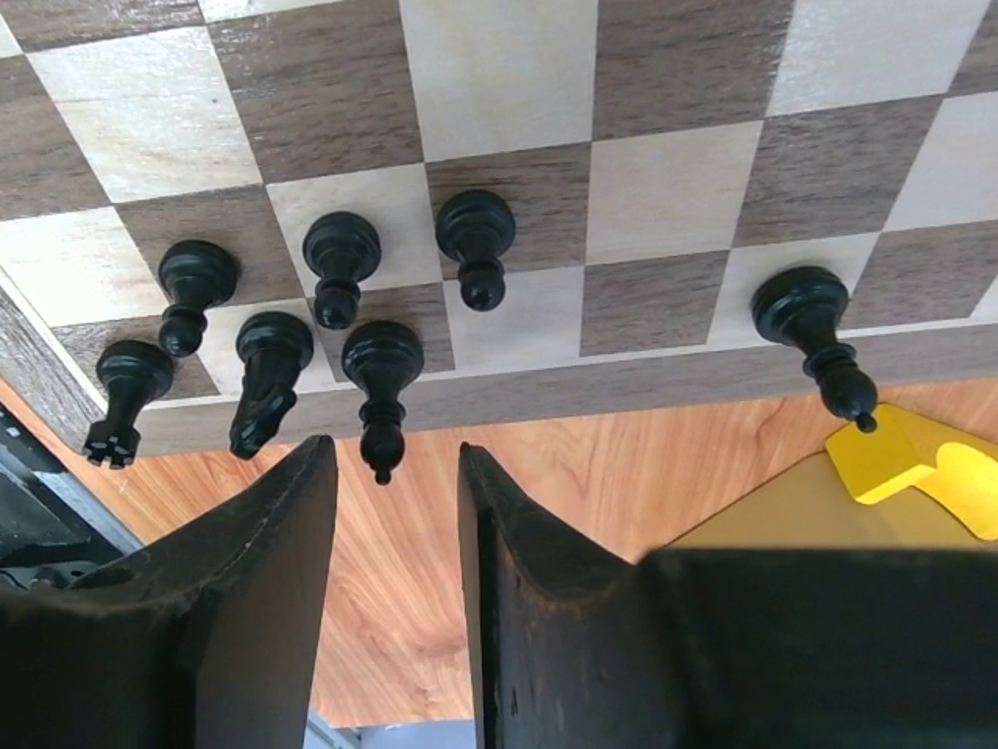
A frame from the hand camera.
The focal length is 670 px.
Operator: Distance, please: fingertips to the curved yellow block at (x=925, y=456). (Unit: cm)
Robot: 17.7
